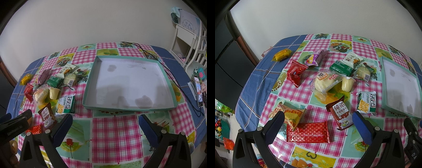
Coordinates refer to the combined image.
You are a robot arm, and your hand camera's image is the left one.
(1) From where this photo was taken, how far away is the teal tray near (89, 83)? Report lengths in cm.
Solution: 26.0 cm
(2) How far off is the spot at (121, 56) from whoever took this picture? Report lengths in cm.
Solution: 31.6 cm
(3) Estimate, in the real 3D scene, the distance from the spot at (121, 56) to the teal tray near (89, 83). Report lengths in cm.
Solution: 18.3 cm
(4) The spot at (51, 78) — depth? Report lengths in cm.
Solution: 27.6 cm
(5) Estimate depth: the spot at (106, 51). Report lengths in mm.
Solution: 387 mm
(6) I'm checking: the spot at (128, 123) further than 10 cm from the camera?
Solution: yes
